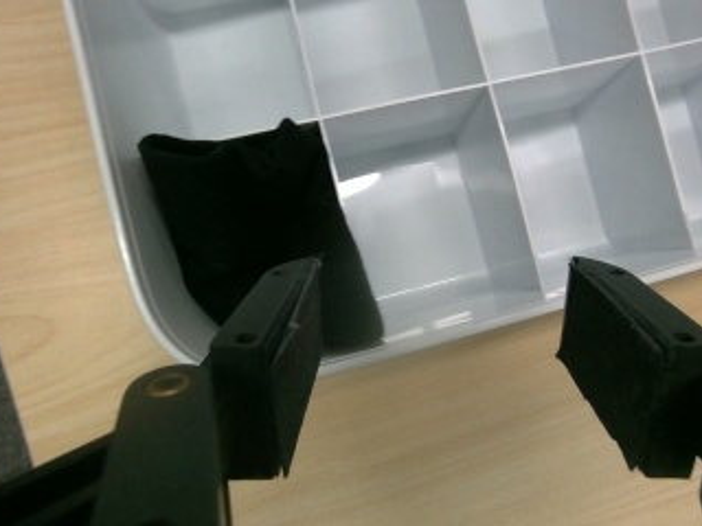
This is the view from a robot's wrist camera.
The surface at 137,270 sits 13.7 cm from the camera.
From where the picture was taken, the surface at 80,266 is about 21.6 cm away.
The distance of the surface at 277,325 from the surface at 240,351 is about 0.9 cm.
